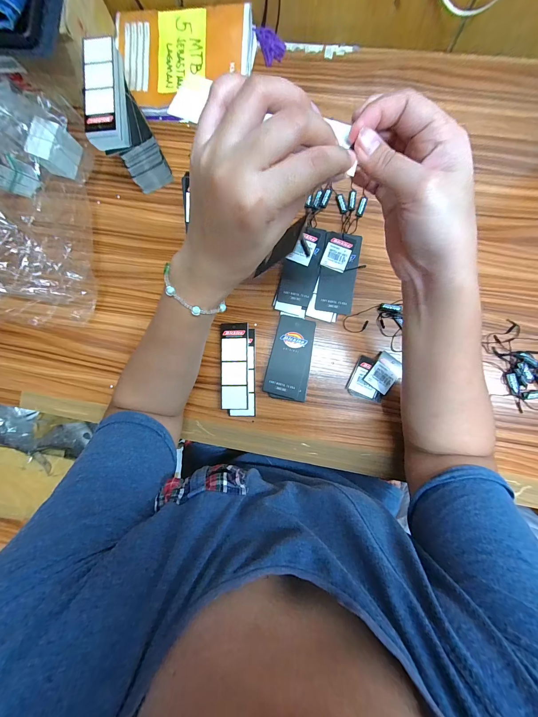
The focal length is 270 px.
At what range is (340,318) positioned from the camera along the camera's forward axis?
377 millimetres

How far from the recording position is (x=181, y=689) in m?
0.126

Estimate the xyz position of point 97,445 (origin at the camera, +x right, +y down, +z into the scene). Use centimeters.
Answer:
(-15.6, 7.9, 24.4)

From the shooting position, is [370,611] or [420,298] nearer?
[370,611]

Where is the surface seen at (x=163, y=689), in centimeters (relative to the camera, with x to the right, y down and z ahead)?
(-4.9, 15.4, 12.5)

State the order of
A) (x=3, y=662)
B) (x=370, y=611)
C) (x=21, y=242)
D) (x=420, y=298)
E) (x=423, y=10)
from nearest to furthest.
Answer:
(x=3, y=662) < (x=370, y=611) < (x=420, y=298) < (x=21, y=242) < (x=423, y=10)

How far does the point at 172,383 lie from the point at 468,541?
0.924 ft

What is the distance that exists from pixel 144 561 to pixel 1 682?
66 millimetres

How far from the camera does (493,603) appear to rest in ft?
0.532

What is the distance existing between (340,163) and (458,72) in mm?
449

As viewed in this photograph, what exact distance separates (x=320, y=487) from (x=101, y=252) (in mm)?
441

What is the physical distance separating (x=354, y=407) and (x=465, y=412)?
138 mm

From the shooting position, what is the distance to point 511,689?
12.6 centimetres

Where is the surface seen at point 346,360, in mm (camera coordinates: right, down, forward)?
(108, 3, 374)

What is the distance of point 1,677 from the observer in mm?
110

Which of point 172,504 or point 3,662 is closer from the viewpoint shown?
point 3,662

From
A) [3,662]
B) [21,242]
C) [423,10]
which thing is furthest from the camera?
[423,10]

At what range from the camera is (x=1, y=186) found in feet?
1.283

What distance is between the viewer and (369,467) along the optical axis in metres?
0.363

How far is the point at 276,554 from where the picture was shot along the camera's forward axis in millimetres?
188

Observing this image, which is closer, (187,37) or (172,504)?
(172,504)

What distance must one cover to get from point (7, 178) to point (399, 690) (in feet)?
2.191

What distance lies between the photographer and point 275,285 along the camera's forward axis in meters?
0.388
